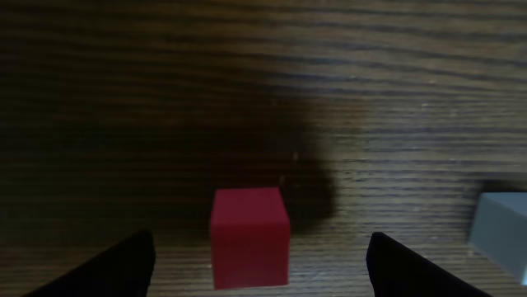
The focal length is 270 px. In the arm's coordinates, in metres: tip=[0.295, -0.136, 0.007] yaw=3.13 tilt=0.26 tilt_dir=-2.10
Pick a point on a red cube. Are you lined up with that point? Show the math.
Red cube: at (249, 222)
Going straight down, the gripper lands at: (258, 248)
Offset right in the image ≈ -0.003 m
Offset up in the image ≈ 0.015 m
Image right, in the arm's axes = (cos(yaw), sin(yaw)) = (cos(3.13), sin(3.13)) = (-1.000, 0.012)
Image up, in the arm's axes = (-sin(yaw), cos(yaw)) = (-0.012, -1.000)
Move = offset right × image right + offset up × image up = -0.003 × (-1.000, 0.012) + 0.015 × (-0.012, -1.000) = (0.003, -0.015) m
Target = tip + move = (0.295, -0.136) + (0.003, -0.015) = (0.298, -0.151) m
Length of the move = √(0.003² + (-0.015)²) = 0.015 m
Lined up (within 0.02 m)? 0.015 < 0.02, so yes
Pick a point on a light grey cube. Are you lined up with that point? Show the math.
Light grey cube: at (498, 234)
Going straight down, the gripper lands at: (258, 248)
Offset right in the image ≈ 0.100 m
Offset up in the image ≈ -0.004 m
Image right, in the arm's axes = (cos(yaw), sin(yaw)) = (cos(3.13), sin(3.13)) = (-1.000, 0.012)
Image up, in the arm's axes = (-sin(yaw), cos(yaw)) = (-0.012, -1.000)
Move = offset right × image right + offset up × image up = 0.100 × (-1.000, 0.012) + (-0.004) × (-0.012, -1.000) = (-0.100, 0.005) m
Target = tip + move = (0.295, -0.136) + (-0.100, 0.005) = (0.195, -0.131) m
Length of the move = √((-0.100)² + 0.005²) = 0.100 m
Lined up (within 0.02 m)? 0.100 ≥ 0.02, so no
